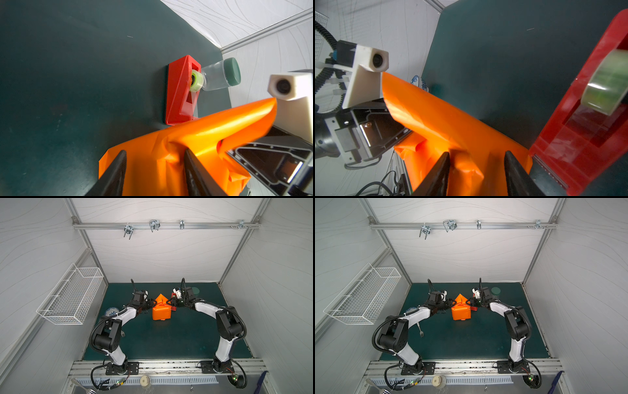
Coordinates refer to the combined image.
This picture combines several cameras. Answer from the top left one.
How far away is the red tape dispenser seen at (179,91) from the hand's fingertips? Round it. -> About 0.17 m
